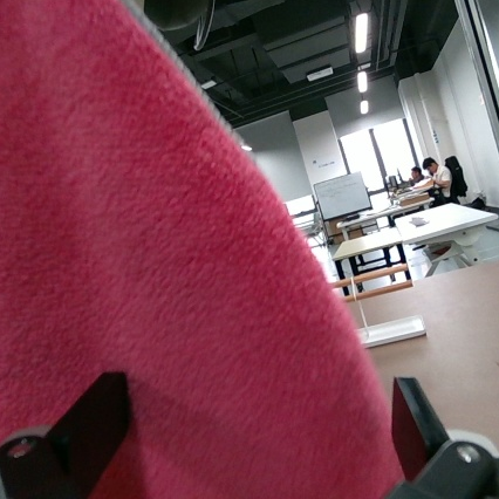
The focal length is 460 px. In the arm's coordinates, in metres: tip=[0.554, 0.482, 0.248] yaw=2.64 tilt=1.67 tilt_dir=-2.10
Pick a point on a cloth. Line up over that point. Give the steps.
Cloth: pixel (149, 265)
Spot straight below the gripper: below the image
Gap right in the image ≈ -0.021 m
Gap up in the image ≈ -0.018 m (as if seen from straight overhead; perspective puts the point's pixel above the landing spot)
Image right, in the arm's axes = (cos(yaw), sin(yaw)) = (cos(2.64), sin(2.64)) = (-0.877, 0.481)
Image up, in the arm's axes = (-sin(yaw), cos(yaw)) = (-0.481, -0.877)
Move = gap right × image right + gap up × image up = -0.021 × (-0.877, 0.481) + (-0.018) × (-0.481, -0.877) = (0.027, 0.006) m
New position = tip + move = (0.554, 0.482) + (0.027, 0.006) = (0.581, 0.488) m
Length of the move = √(0.027² + 0.006²) = 0.028 m
Lined up before moving (within 0.02 m)? 0.028 ≥ 0.02, so no
